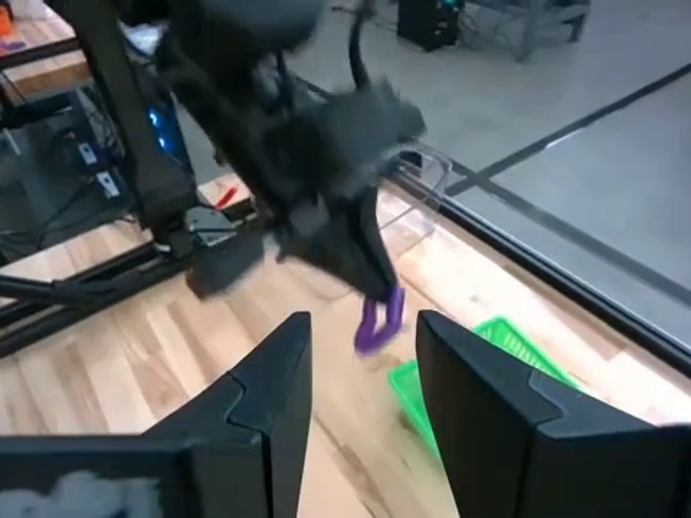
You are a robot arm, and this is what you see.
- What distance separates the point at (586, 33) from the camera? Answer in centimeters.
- ~364.3 centimeters
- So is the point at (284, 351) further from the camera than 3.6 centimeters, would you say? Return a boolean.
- True
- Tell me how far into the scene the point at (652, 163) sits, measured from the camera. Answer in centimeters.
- ~235.4 centimeters
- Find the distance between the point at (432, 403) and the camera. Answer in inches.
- ~3.8 inches
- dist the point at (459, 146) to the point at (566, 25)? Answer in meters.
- ~1.874 meters
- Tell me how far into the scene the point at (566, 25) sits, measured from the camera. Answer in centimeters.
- ~358.0 centimeters
